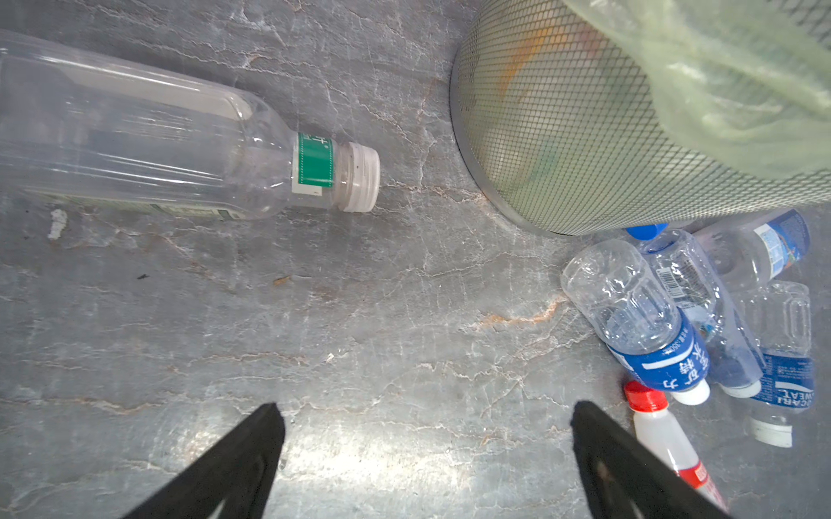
Point to a pale-green bag.

[723, 82]

